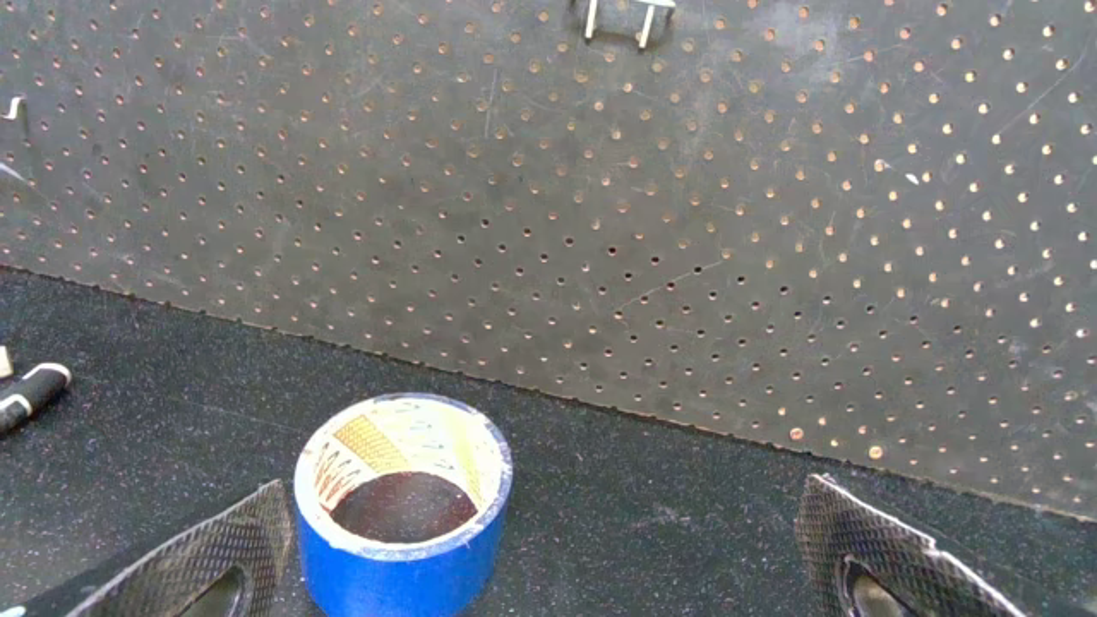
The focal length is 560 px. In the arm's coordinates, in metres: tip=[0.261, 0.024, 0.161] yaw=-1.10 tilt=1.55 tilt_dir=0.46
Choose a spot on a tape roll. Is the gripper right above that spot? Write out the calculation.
Tape roll: pixel (403, 506)
Going straight down, the gripper lands: below the picture
Offset right in the picture ≈ -0.045 m
Offset up in the picture ≈ 0.121 m
Picture right, in the arm's axes = (cos(yaw), sin(yaw)) = (cos(-1.10), sin(-1.10)) = (0.454, -0.891)
Picture up, in the arm's axes = (-sin(yaw), cos(yaw)) = (0.891, 0.454)
Move = offset right * picture right + offset up * picture up = -0.045 * (0.454, -0.891) + 0.121 * (0.891, 0.454) = (0.087, 0.095) m
New position = tip + move = (0.261, 0.024) + (0.087, 0.095) = (0.348, 0.119) m
Distance to move = sqrt(0.087^2 + 0.095^2) = 0.129 m
Lined up (within 0.02 m)? 0.129 >= 0.02, so no
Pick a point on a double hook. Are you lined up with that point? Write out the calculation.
Double hook: pixel (647, 24)
Going straight down, the gripper lands: below the picture
Offset right in the picture ≈ 0.034 m
Offset up in the picture ≈ 0.246 m
Picture right, in the arm's axes = (cos(yaw), sin(yaw)) = (cos(-1.10), sin(-1.10)) = (0.454, -0.891)
Picture up, in the arm's axes = (-sin(yaw), cos(yaw)) = (0.891, 0.454)
Move = offset right * picture right + offset up * picture up = 0.034 * (0.454, -0.891) + 0.246 * (0.891, 0.454) = (0.235, 0.081) m
New position = tip + move = (0.261, 0.024) + (0.235, 0.081) = (0.496, 0.105) m
Distance to move = sqrt(0.235^2 + 0.081^2) = 0.249 m
Lined up (within 0.02 m)? 0.249 >= 0.02, so no
